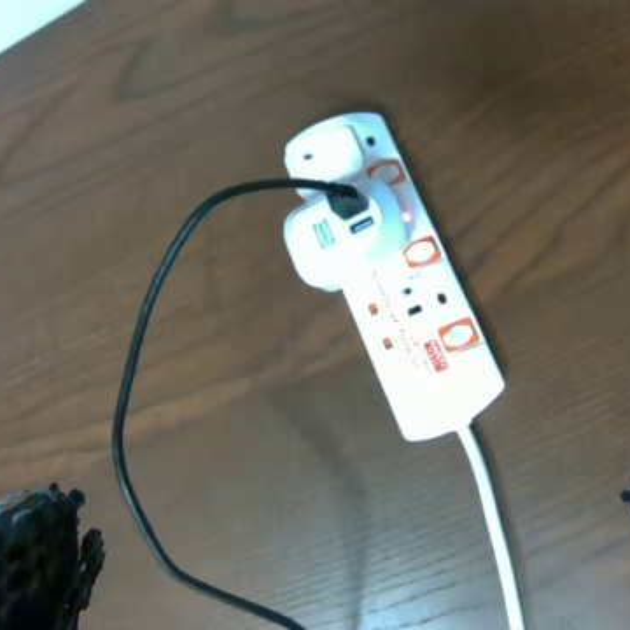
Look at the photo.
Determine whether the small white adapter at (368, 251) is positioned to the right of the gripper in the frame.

Yes

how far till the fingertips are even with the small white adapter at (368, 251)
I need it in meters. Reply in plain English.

Roughly 0.235 meters.

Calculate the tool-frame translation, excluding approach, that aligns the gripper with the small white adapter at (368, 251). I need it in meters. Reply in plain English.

Go 0.016 meters to the right and 0.031 meters down.

